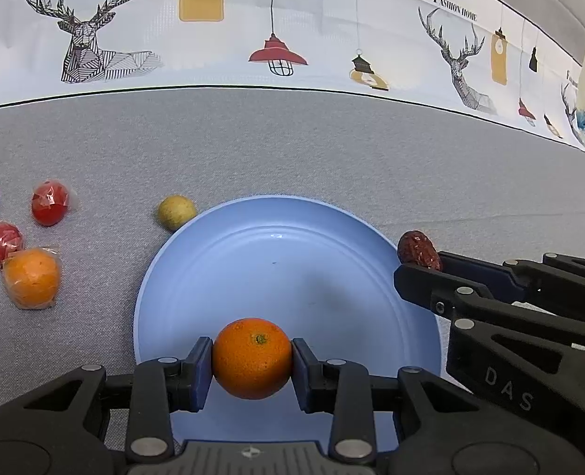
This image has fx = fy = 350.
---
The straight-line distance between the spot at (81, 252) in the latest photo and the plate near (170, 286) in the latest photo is 3.0 inches.
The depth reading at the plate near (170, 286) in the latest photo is 7.9 inches.
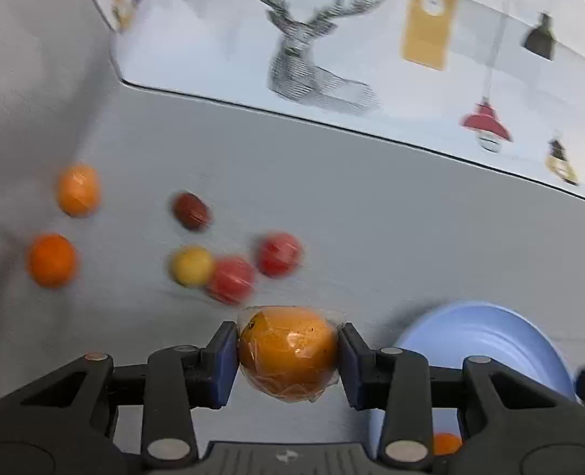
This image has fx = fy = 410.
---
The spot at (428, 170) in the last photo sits 15.8 inches from the camera.
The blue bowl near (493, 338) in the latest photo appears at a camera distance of 11.6 inches.
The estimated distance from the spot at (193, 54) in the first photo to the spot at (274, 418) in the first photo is 15.9 inches.
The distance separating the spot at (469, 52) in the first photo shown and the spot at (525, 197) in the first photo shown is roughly 13.0 inches.
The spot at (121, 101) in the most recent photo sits 13.6 inches from the camera.
